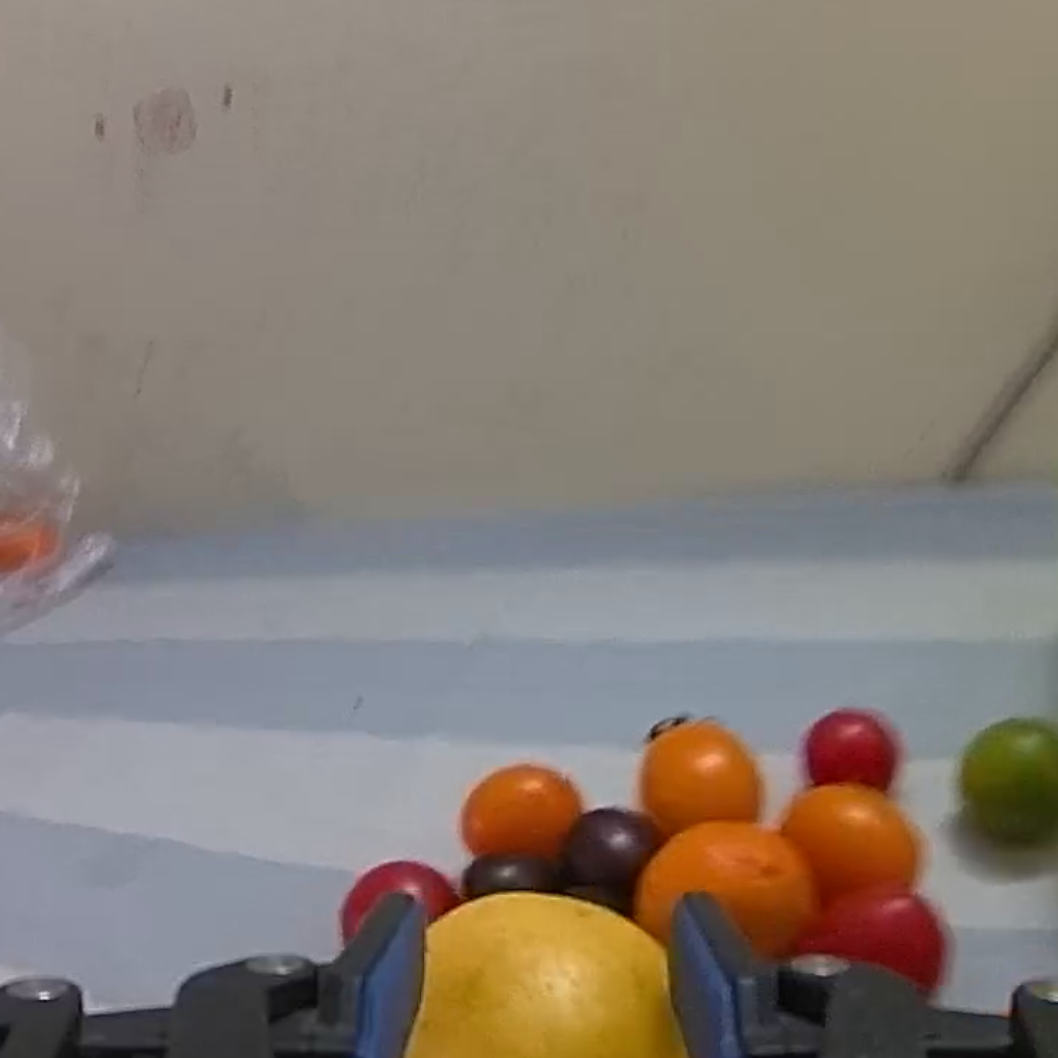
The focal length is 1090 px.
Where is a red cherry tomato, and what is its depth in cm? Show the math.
Pixel: (853, 748)
Edges: (803, 744), (899, 752)
Apparent size = √((899 − 803)² + (752 − 744)²) = 96 px
Physical size ≈ 2.4 cm
Depth = focal length × physical size / apparent size = 1090 × 2.4 / 96 = 27.2 cm
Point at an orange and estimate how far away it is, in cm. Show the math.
Pixel: (748, 867)
Edges: (641, 875), (816, 897)
Apparent size = √((816 − 641)² + (897 − 875)²) = 176 px
Physical size ≈ 3.6 cm
Depth = focal length × physical size / apparent size = 1090 × 3.6 / 176 = 22.3 cm
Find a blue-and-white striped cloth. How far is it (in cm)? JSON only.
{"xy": [147, 787], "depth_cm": 35.3}
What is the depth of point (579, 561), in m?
0.440
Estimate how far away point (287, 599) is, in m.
0.471
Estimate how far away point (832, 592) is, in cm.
37.1
